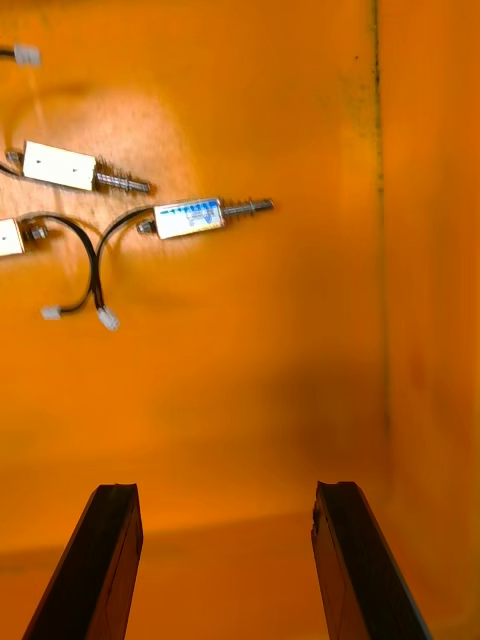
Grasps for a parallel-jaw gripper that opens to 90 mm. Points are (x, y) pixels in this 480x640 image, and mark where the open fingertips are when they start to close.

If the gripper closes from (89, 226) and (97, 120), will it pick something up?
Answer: Yes

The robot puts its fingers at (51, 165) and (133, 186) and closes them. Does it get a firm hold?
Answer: No

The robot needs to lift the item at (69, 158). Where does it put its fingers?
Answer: [[86, 216], [99, 133]]

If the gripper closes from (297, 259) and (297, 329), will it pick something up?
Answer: No

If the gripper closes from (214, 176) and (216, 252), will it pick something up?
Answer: Yes

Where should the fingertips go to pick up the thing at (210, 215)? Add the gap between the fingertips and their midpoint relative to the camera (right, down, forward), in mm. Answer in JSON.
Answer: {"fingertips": [[182, 177], [197, 256]], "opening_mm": 36, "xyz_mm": [-18, -43, 181]}

